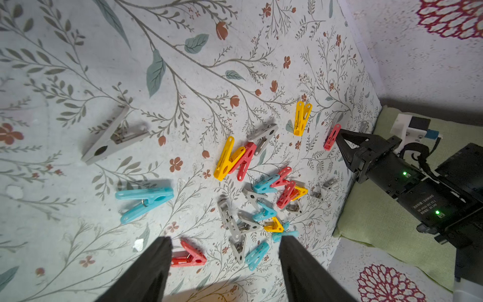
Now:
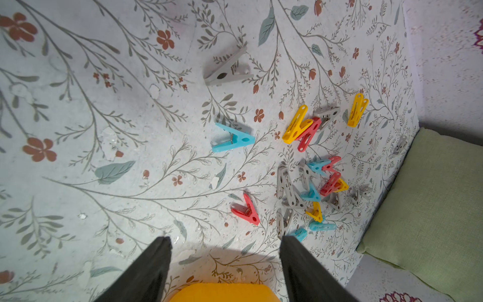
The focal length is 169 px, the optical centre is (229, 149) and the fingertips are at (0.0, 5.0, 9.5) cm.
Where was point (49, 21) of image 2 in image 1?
out of view
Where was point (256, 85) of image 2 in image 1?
[161, 136]
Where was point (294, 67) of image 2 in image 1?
[208, 102]
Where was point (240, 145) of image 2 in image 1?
[157, 204]
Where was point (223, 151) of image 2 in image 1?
[139, 214]
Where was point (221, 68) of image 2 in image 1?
[99, 139]
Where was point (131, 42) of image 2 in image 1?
out of view
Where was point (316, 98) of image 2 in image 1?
[247, 122]
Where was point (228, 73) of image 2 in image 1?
[109, 145]
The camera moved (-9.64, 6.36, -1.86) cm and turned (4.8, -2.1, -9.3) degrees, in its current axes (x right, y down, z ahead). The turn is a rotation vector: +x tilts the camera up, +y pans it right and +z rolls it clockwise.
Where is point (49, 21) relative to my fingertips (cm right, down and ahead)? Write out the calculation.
Match in image 1: out of view, so can't triangulate
Depth: about 10.7 cm
Right of the camera: about -11.4 cm
Down from the camera: about -7.7 cm
From the fingertips = (right, down, depth) - fingertips = (-11.4, -7.7, 10.7) - (0.0, 5.0, 9.5) = (-11.4, -12.7, 1.2) cm
Between the fingers? no
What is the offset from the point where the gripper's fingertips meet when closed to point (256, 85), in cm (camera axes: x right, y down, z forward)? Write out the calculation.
Match in image 1: (161, 136)
Lens distortion: small
Corrected for the turn = (161, 136) rotated by (-4.8, 2.1, 9.3) degrees = (170, 140)
Shift in x = 170 - 256 = -86 px
Pixels from centre = 170 - 229 = -59 px
Depth = (focal length * move right - pixels from centre * move ahead) / shift = (169 * (-9.64) - (-59) * (-1.86)) / (-86) = (-1629.16 - 109.74) / (-86) = -1738.9 / (-86) = 20.2 cm
Right of the camera: about 3.2 cm
Down from the camera: about -7.3 cm
From the fingertips = (right, down, depth) - fingertips = (3.2, -7.3, 20.2) - (0.0, 5.0, 9.5) = (3.2, -12.3, 10.7) cm
Between the fingers? no
